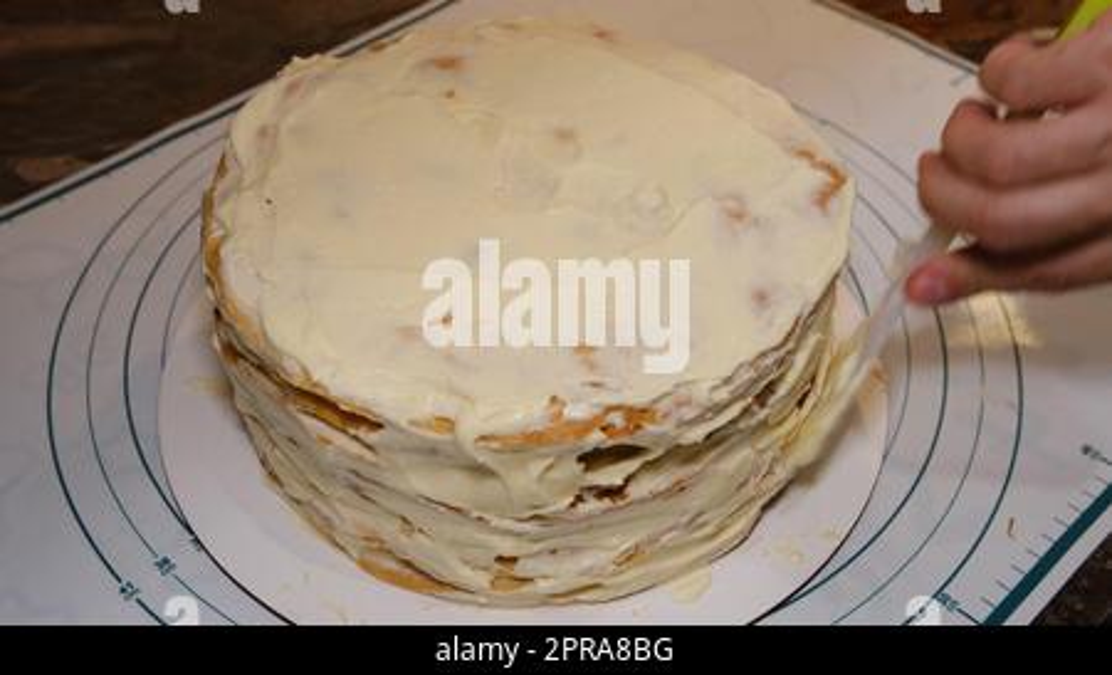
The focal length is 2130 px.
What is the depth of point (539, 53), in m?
0.809
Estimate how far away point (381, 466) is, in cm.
70.4
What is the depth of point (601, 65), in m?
0.800
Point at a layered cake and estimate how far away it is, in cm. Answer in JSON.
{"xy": [520, 411], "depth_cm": 68.6}
